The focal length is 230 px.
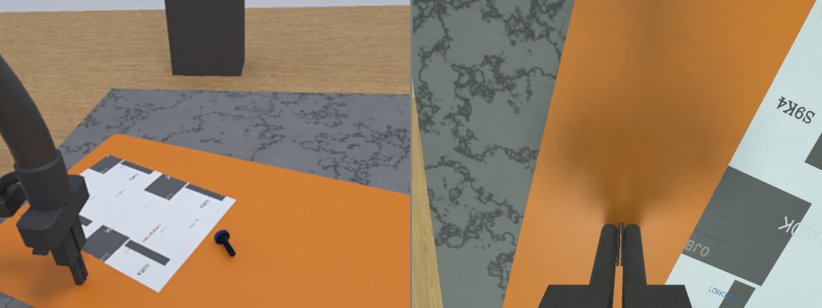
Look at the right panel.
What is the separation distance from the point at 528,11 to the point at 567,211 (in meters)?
0.106

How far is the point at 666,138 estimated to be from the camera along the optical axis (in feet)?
0.398

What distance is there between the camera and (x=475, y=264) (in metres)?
0.142

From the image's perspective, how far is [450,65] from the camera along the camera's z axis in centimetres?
12.2

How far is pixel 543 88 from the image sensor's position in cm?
12.2

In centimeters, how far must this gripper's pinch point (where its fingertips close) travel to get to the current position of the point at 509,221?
6.5

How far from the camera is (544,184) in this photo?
0.425ft

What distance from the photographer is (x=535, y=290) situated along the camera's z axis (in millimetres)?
141

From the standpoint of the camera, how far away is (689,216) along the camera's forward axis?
0.128 m

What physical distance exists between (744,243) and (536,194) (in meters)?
0.124

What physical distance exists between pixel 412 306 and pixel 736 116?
1.365 meters

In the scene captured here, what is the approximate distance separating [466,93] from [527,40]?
4.2 centimetres

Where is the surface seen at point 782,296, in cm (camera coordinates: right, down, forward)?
(10.3, 8.8, 13.4)

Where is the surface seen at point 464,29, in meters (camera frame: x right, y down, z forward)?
(-0.076, -0.062, 0.119)

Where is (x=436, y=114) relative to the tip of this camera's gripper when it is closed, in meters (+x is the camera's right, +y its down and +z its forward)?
(-0.098, -0.065, 0.001)

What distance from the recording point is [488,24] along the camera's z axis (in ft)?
0.386

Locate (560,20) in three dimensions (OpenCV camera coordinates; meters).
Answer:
(-0.028, -0.067, 0.115)

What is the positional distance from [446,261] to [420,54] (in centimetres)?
11.7

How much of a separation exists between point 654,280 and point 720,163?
81 millimetres

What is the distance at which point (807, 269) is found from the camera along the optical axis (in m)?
0.130
